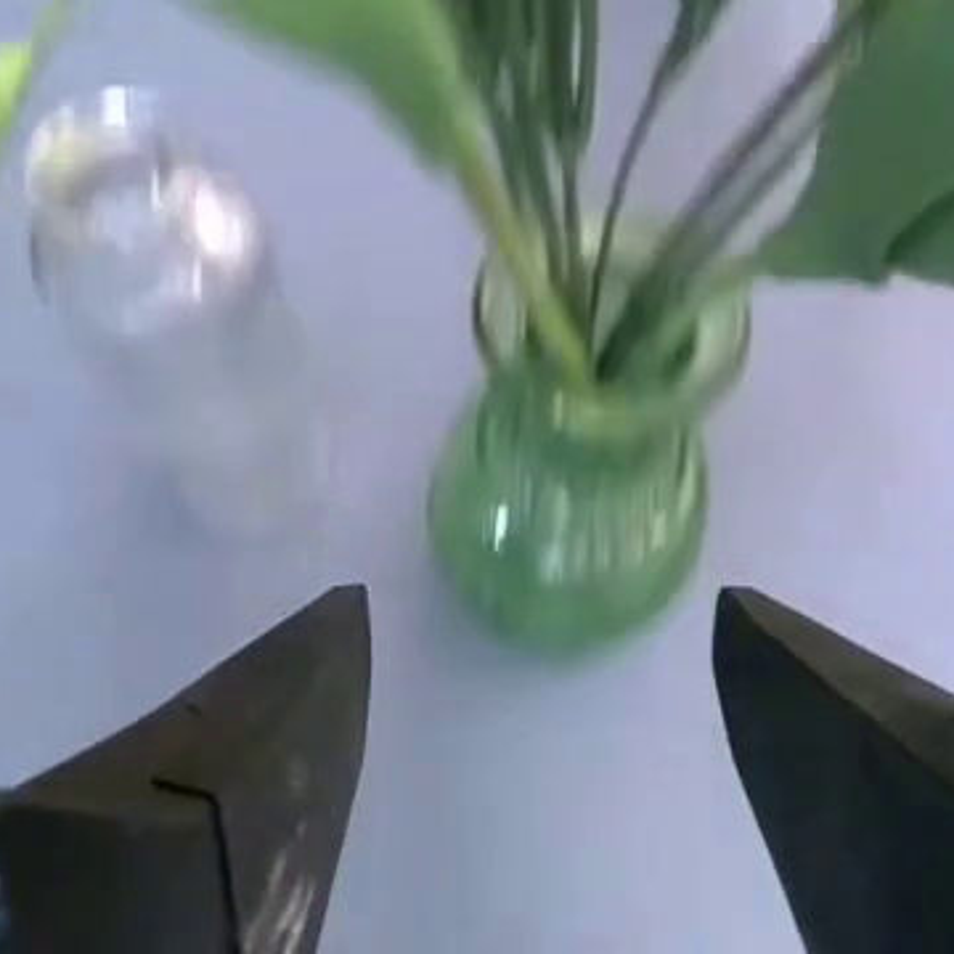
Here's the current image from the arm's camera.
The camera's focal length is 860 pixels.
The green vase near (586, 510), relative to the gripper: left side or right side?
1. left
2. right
2
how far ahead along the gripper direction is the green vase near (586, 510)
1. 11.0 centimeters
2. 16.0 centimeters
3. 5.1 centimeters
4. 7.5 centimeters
4
